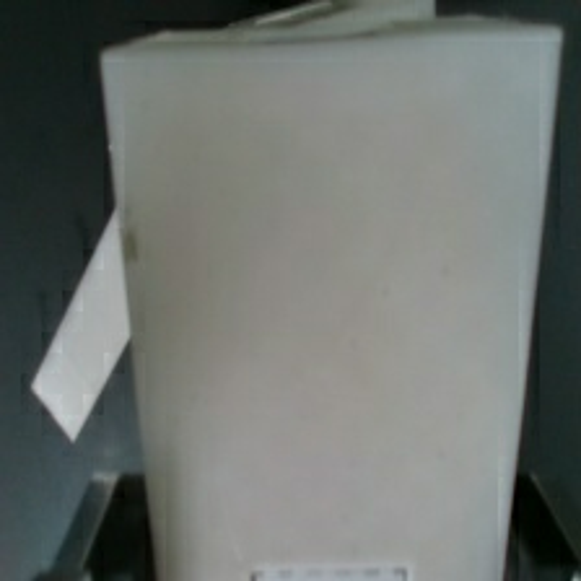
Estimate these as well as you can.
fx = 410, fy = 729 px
Question: Guess how far the point at [364, 418] is from the lens. (in cm)
Answer: Depth: 6.9 centimeters.

Question: What's the 3D distance the point at [3, 527] to the point at [3, 548]? (in cm)
Answer: Estimated: 0.9 centimeters.

Question: Report the depth value at the point at [11, 494]. (in cm)
Answer: Depth: 24.6 centimeters.

Question: For this image, determine the depth of the point at [3, 527]. (in cm)
Answer: Approximately 25.0 centimeters.

Question: Answer this for the image: the point at [351, 385] closer to the camera than the point at [11, 470]? (Y/N)
Answer: Y

Question: Can you tell how far the point at [3, 439] is from the camera? (in cm)
Answer: Maybe 23.9 centimeters.

